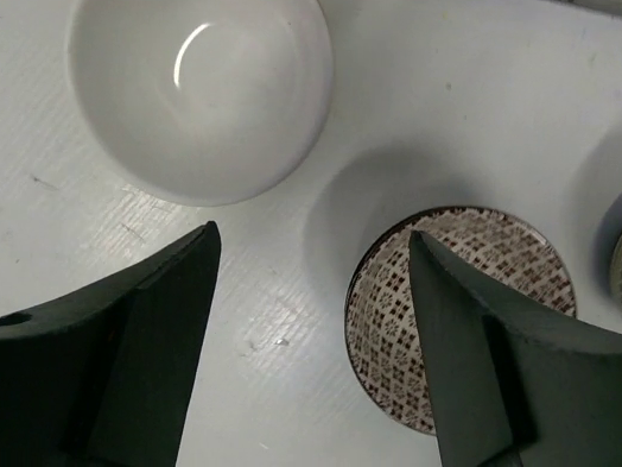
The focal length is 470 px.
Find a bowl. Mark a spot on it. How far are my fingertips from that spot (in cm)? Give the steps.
Where the fingertips would meet: at (313, 240), depth ≈ 14.9 cm
Bowl: at (200, 57), depth ≈ 25.7 cm
Ahead = object depth − fingertip depth = 25.7 − 14.9 = 10.8 cm
Right of the fingertips ≈ -6.7 cm
Down from the fingertips ≈ -8.8 cm
Total distance = √(ahead² + right² + down²) = √(10.8² + (-6.7)² + (-8.8)²) = 15.5 cm
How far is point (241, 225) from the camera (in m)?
0.283
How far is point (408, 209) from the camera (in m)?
0.299
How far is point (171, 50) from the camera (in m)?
0.248
